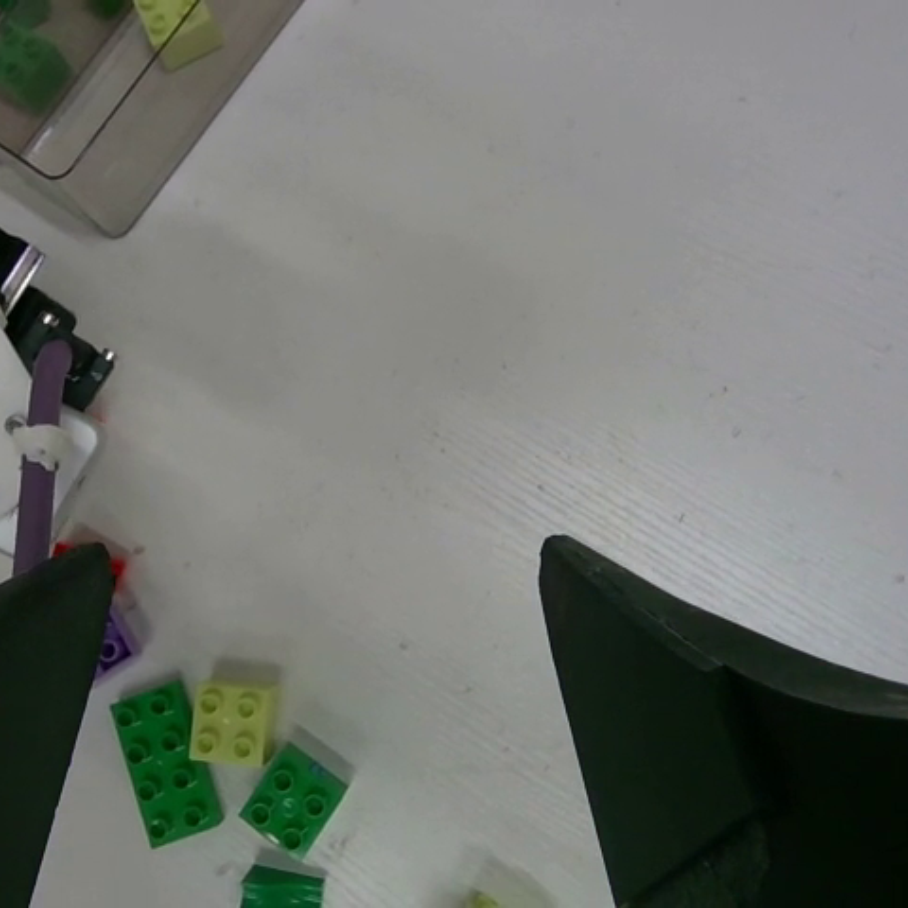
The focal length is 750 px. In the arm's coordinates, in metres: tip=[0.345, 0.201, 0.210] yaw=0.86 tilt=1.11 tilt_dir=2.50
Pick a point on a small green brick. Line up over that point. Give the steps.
Small green brick: at (171, 785)
Where the gripper would land: (396, 597)
Gap right in the picture ≈ -0.097 m
Gap up in the picture ≈ -0.079 m
Picture right, in the arm's axes = (cos(yaw), sin(yaw)) = (cos(0.86), sin(0.86)) = (0.652, 0.758)
Picture up, in the arm's axes = (-sin(yaw), cos(yaw)) = (-0.758, 0.652)
Move = gap right × picture right + gap up × picture up = -0.097 × (0.652, 0.758) + (-0.079) × (-0.758, 0.652) = (-0.003, -0.125) m
Target = tip + move = (0.345, 0.201) + (-0.003, -0.125) = (0.342, 0.076) m
Distance to move = √((-0.003)² + (-0.125)²) = 0.125 m
Lined up before the move (within 0.02 m)? 0.125 ≥ 0.02, so no
